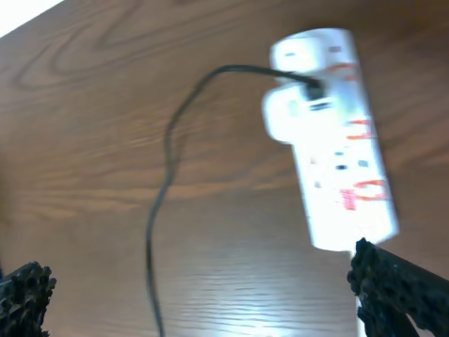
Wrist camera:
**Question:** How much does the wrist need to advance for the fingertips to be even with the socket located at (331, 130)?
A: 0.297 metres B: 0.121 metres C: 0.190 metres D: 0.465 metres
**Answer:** C

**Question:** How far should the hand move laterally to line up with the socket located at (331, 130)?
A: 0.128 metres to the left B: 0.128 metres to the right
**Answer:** B

